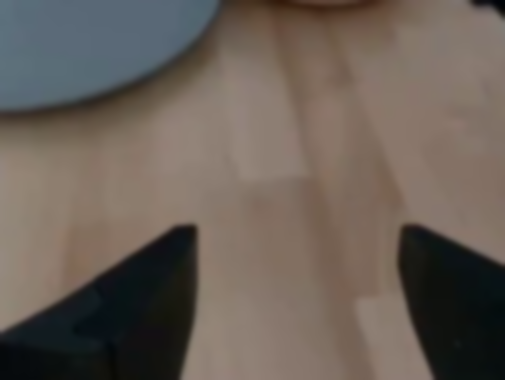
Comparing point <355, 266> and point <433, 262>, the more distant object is point <355, 266>.
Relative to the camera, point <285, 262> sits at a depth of 10.1 in.
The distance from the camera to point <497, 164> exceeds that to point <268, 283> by 2.1 in.
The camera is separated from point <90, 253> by 10.1 in.
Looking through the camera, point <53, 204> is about 10.8 in away.
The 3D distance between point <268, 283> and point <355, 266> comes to 1.9 in.
